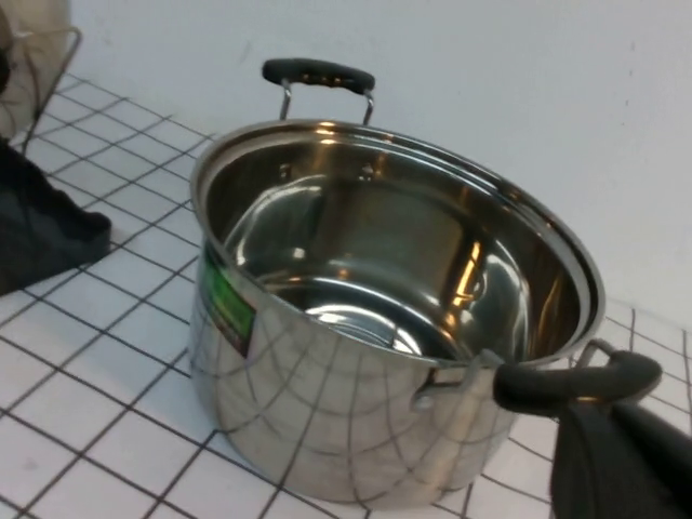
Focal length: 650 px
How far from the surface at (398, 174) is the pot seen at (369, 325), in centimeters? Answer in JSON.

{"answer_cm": 11.5}

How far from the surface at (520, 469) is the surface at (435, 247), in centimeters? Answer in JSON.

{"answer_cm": 16.6}

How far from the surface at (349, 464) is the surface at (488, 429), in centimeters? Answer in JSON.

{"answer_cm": 7.5}

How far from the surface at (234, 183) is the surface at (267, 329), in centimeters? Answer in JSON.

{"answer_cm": 12.4}

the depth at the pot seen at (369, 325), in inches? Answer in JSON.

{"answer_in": 19.4}

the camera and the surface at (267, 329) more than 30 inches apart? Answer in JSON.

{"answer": false}

